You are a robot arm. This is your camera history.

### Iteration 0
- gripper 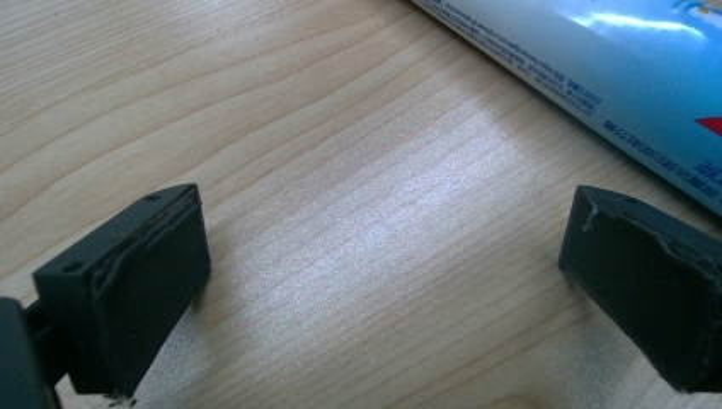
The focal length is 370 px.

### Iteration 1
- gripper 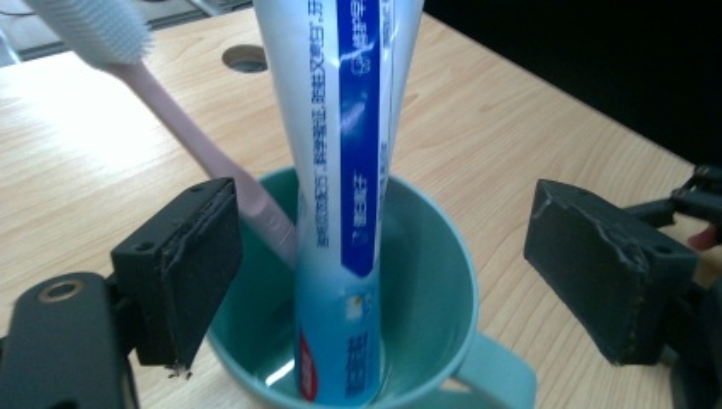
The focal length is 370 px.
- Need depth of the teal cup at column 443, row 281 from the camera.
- It's 13.7 cm away.
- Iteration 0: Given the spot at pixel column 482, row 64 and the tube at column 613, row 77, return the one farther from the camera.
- The spot at pixel column 482, row 64, I'd say.
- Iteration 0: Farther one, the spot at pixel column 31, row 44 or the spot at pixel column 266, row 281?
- The spot at pixel column 31, row 44, I'd say.
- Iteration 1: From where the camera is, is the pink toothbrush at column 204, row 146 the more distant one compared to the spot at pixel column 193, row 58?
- no
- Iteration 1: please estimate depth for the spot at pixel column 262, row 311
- 17.2 cm.
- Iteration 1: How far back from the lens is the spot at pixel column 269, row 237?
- Its depth is about 13.3 cm.
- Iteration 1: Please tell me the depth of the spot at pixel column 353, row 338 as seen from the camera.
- The camera is 12.2 cm from the spot at pixel column 353, row 338.
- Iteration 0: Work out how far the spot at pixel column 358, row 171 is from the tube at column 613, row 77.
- Approximately 7.2 cm.
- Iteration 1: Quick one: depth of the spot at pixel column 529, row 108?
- The depth is 37.4 cm.
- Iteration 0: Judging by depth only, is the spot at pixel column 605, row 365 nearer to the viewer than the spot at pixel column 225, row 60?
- yes
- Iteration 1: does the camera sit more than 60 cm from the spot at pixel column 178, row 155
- no
